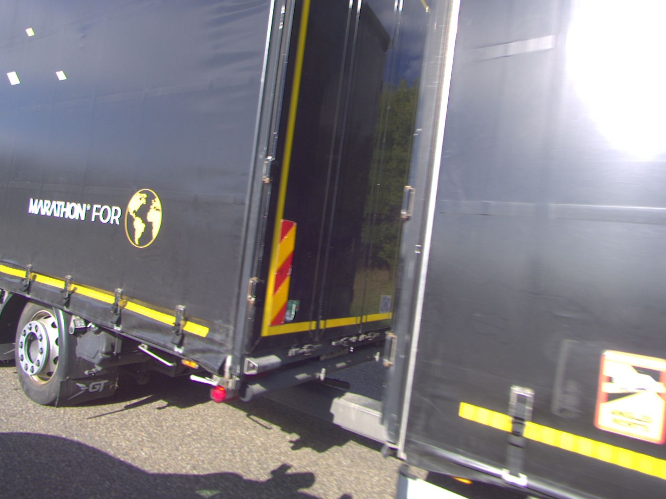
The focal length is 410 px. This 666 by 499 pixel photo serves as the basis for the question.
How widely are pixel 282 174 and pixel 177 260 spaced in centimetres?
88

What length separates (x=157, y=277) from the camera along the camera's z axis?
241cm

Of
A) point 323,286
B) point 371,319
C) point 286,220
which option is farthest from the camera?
point 371,319

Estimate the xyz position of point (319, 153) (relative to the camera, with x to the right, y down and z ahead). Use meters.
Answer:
(-0.08, -0.50, 2.22)

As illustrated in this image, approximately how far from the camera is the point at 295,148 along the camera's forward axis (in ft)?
7.11

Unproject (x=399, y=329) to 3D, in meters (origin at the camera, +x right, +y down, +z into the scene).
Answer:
(0.61, 0.70, 3.76)

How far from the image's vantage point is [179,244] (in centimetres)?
244

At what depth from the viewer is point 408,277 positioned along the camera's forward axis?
1633mm

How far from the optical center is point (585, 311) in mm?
1313

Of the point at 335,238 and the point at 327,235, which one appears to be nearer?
the point at 327,235

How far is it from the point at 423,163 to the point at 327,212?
35.5 inches

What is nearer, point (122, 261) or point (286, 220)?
point (286, 220)

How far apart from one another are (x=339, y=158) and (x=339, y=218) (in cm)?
38

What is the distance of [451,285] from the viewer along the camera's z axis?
66.9 inches

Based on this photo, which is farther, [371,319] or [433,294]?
[371,319]

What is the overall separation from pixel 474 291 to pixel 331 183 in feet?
3.78

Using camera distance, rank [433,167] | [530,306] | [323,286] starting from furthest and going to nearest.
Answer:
[323,286], [433,167], [530,306]

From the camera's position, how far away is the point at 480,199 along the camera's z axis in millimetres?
1502

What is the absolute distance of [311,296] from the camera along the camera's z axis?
2.28 metres

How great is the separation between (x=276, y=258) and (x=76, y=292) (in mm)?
1852

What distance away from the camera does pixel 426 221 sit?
165cm

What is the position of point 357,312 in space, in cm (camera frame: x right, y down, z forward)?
(17, 43, 289)

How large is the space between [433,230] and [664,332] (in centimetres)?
78
